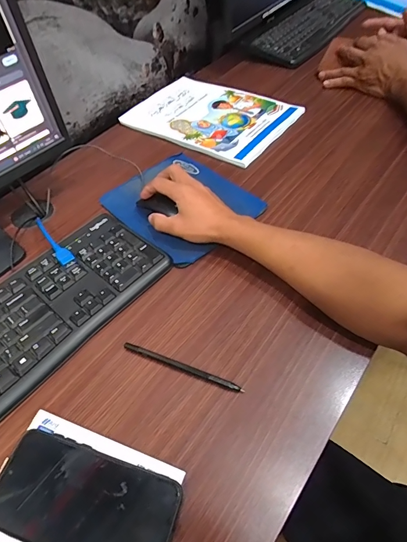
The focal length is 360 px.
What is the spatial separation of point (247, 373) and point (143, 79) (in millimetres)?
683

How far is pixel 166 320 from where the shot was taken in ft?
1.388

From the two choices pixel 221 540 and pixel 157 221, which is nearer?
pixel 221 540

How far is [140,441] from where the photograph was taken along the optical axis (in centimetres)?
33.4

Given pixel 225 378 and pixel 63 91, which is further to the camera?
pixel 63 91

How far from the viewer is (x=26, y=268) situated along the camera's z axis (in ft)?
1.528

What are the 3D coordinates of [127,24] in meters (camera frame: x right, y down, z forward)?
(-0.144, -0.462, 0.680)

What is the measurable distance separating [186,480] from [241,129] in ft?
1.906

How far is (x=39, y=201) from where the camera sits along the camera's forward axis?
57.0 cm

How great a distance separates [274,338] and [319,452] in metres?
0.120

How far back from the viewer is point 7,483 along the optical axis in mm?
309

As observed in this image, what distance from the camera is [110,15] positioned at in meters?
0.657

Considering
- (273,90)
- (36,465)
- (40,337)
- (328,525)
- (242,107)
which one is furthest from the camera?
(273,90)

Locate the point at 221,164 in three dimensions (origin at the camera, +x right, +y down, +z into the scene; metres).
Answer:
(0.031, -0.179, 0.611)

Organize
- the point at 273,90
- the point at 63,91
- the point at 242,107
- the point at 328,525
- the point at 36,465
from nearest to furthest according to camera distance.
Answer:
the point at 36,465 → the point at 328,525 → the point at 63,91 → the point at 242,107 → the point at 273,90

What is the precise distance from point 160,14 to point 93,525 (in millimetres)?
858

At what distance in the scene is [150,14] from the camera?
2.375 feet

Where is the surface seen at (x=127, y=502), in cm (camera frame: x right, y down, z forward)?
(-6.4, 19.6, 29.4)

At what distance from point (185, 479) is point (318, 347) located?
0.193 metres

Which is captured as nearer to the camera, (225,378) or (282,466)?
(282,466)

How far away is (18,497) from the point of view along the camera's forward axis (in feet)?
0.983

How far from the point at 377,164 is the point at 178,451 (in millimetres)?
508

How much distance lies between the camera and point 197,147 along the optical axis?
25.18 inches
